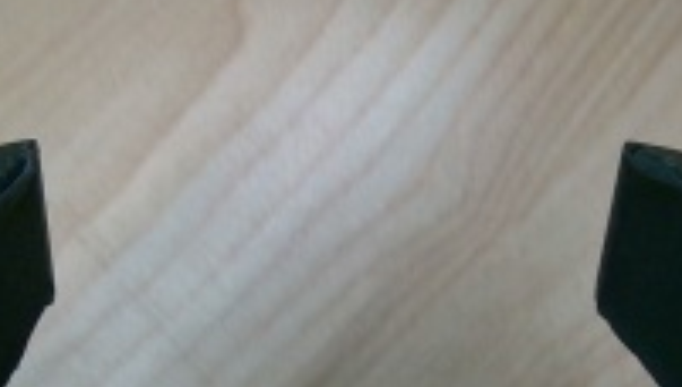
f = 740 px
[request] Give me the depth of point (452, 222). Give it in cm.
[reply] Depth: 16.2 cm.
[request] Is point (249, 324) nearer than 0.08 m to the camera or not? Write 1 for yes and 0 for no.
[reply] 0
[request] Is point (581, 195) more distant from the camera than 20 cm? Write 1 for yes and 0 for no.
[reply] 0
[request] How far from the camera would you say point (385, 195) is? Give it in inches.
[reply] Somewhere near 6.5 in.
